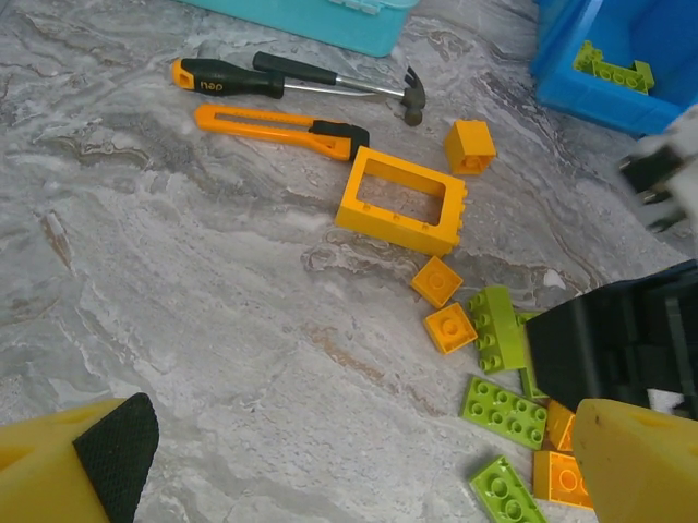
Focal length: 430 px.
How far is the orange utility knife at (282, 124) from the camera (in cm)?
40.1
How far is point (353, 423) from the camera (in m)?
0.30
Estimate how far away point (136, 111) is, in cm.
37.1
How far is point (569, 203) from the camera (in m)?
0.42
